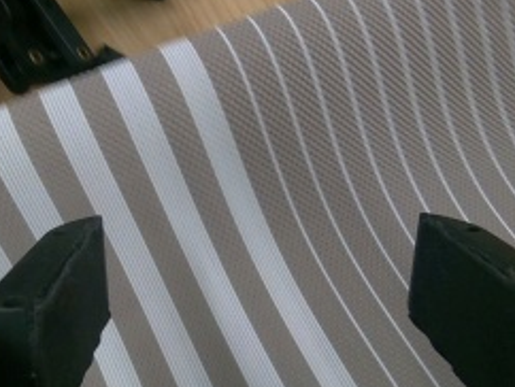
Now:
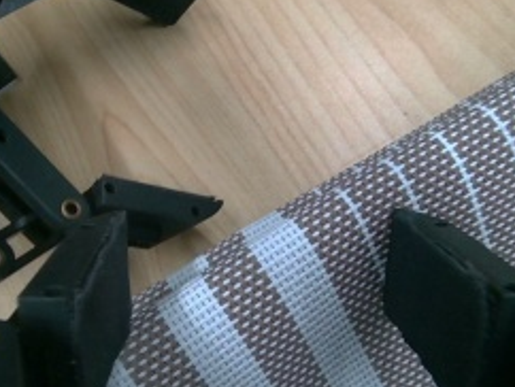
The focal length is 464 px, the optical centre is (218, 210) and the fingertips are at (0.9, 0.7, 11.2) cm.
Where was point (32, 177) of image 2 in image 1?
[63, 30]
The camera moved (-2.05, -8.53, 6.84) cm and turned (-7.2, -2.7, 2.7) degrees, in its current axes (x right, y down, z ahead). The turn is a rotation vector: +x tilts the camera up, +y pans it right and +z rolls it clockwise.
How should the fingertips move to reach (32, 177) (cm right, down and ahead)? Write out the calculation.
Match in image 1: (63, 30)
Lens distortion: small
Without the rotation = (63, 30) rotated by (7.2, 2.7, -2.7) degrees = (69, -30)
Shift in y = -30 - 177 = -207 px
Pixels from centre = -30 - 210 = -240 px
Depth = (focal length * move down - pixels from centre * move ahead) / shift = (464 * (-8.53) - (-240) * 6.84) / (-207) = (-3957.92 - (-1641.6)) / (-207) = -2316.32 / (-207) = 11.2 cm
Right of the camera = (x - centre x) * depth / focal length = (32 - 218) * 11.2 / 464 = -4.5 cm
Down from the camera = (y - centre y) * depth / focal length = (177 - 210) * 11.2 / 464 = -0.8 cm
Offset = (right, down, depth) - fingertips = (-4.5, -0.8, 11.2) - (0.9, 0.7, 11.2) = (-5.4, -1.5, 0.0) cm
Between the fingers? no
